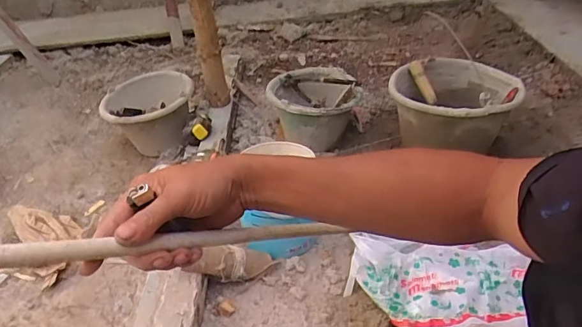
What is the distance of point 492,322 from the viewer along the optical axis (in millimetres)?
748

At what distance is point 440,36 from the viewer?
1.74 meters

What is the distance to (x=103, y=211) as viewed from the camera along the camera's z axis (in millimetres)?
1181

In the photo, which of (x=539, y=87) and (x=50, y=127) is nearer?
(x=539, y=87)

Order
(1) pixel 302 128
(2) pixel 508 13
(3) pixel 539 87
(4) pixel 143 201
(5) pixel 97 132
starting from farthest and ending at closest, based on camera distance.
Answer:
(2) pixel 508 13 > (5) pixel 97 132 > (3) pixel 539 87 > (1) pixel 302 128 > (4) pixel 143 201

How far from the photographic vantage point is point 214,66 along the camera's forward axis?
1.38 m

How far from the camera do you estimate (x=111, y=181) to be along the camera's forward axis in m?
1.29

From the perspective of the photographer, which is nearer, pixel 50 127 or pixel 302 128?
pixel 302 128

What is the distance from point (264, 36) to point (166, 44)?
56.5 centimetres

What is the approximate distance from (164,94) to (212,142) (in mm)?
308

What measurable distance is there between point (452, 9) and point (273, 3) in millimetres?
1220

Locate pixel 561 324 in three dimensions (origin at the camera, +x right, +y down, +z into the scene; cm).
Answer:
(20.4, 12.2, 35.5)

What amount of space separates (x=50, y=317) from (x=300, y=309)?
0.48 meters

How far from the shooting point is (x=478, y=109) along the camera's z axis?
0.96m

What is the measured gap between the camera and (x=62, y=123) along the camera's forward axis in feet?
5.38

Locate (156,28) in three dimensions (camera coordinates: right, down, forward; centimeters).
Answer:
(-68.7, -68.7, 239.3)

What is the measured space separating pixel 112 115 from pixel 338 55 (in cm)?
96.4

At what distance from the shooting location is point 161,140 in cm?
126.5

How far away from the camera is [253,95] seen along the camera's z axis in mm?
1569

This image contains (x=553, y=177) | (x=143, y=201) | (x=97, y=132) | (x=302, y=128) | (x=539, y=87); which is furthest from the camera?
(x=97, y=132)

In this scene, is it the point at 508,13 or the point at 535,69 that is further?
the point at 508,13

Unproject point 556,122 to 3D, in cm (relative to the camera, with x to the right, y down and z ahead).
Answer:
(68.3, -10.4, 121.1)

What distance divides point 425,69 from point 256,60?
938 mm
